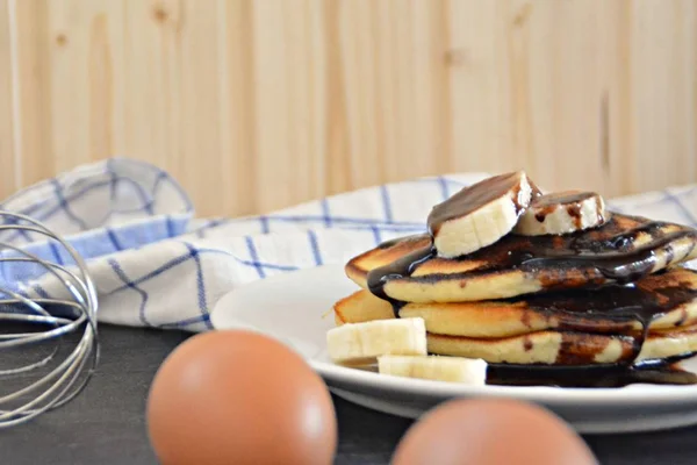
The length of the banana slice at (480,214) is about 3.2 centimeters.
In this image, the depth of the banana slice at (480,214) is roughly 36.4 centimeters.
